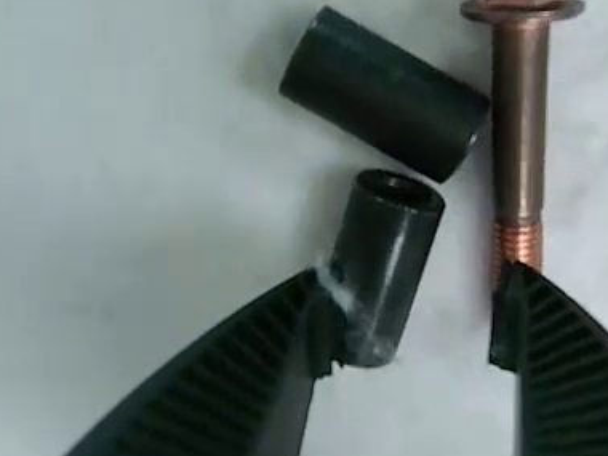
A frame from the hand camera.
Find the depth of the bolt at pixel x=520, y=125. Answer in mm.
The depth is 129 millimeters.
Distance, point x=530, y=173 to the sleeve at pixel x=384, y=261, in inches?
That's roughly 1.3 inches.
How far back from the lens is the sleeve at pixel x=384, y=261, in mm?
Roughly 135 millimeters.
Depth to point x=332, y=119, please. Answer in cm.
About 13.7 centimeters.
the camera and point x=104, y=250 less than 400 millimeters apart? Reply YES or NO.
YES.
